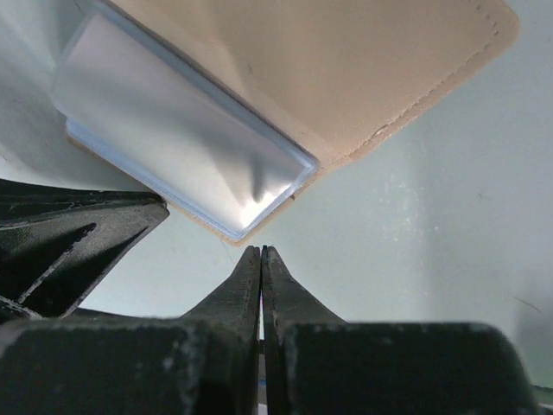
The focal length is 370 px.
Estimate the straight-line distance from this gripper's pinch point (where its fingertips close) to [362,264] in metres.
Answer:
0.059

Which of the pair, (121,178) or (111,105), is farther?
(121,178)

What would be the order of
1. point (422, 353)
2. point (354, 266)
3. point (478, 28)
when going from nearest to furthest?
point (422, 353) < point (478, 28) < point (354, 266)

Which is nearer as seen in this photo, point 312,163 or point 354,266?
point 312,163

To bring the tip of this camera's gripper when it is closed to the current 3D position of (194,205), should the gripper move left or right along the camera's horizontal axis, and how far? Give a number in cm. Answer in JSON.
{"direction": "left", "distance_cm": 3.1}

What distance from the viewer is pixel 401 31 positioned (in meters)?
0.098

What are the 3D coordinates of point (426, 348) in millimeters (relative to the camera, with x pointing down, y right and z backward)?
(13, 13, -33)

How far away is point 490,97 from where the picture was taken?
0.360 feet

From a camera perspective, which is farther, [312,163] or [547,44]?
[312,163]

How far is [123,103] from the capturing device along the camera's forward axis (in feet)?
0.437

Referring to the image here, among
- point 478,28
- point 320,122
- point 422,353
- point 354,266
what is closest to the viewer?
point 422,353

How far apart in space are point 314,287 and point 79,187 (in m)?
0.149

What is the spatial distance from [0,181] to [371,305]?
0.644 feet

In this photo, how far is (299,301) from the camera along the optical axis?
0.088 m

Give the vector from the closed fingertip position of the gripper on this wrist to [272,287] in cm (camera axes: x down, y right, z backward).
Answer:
(0.3, 0.5, 5.2)

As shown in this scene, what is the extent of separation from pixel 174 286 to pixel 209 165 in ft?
0.509

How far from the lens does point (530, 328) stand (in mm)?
176

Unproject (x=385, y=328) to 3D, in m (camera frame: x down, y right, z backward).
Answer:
(0.011, 0.010, -0.034)

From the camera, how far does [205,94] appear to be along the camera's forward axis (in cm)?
12.9

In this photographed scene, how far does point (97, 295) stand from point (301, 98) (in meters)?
0.302

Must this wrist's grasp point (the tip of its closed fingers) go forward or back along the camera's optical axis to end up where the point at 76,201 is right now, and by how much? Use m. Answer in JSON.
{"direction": "forward", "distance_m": 0.022}

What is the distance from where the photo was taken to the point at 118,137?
144mm

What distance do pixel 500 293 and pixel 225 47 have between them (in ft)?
0.501

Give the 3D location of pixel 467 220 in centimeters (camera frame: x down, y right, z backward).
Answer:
(0.5, 7.2, -14.3)

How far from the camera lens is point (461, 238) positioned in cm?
15.0

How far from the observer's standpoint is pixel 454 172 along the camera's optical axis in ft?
0.428

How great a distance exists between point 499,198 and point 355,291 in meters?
0.092
